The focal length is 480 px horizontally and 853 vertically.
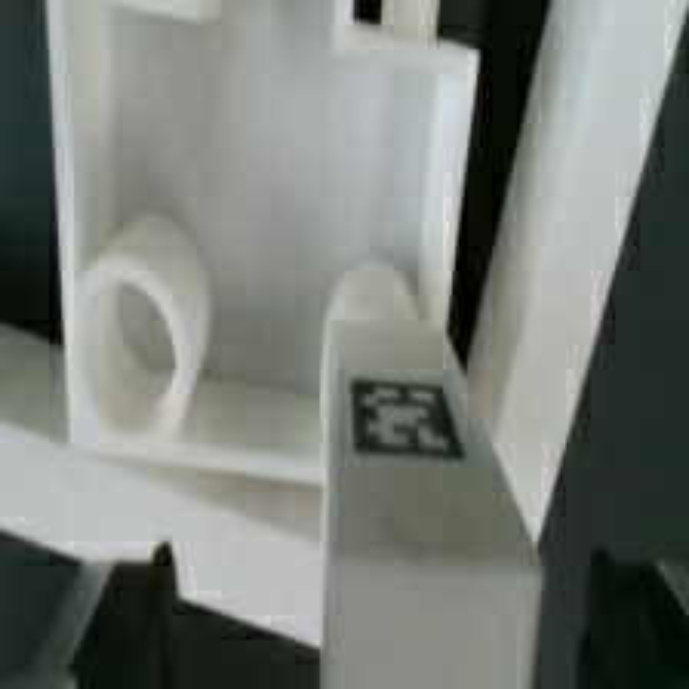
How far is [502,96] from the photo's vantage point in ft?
0.484

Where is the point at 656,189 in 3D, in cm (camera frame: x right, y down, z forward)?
(9.8, -2.7, 15.5)

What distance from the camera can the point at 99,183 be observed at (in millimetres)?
134

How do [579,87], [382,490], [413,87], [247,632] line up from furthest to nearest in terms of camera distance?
[247,632] → [413,87] → [579,87] → [382,490]

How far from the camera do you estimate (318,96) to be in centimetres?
14.5

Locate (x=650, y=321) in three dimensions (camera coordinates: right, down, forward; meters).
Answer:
(0.102, -0.003, 0.165)

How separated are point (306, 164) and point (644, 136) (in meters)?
0.091

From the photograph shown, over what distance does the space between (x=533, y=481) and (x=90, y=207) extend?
0.426ft

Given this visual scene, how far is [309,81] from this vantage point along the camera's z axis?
0.472ft

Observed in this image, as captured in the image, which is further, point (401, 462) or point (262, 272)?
point (262, 272)

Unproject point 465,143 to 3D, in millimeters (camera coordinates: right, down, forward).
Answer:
(30, -28, 123)

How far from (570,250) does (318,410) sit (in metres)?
0.079

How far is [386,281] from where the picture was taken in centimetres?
14.6

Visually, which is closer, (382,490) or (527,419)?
(382,490)

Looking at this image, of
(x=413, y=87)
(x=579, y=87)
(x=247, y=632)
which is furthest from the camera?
(x=247, y=632)

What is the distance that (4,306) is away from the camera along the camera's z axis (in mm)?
155

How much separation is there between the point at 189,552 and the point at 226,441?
0.069 ft

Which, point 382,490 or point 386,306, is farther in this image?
point 386,306

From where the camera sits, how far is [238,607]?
14.6 cm

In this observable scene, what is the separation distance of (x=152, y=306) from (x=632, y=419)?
16.5cm

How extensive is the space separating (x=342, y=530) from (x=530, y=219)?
91 millimetres

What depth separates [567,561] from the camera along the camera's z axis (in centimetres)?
18.3

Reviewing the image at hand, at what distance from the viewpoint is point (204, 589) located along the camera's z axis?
0.475 feet
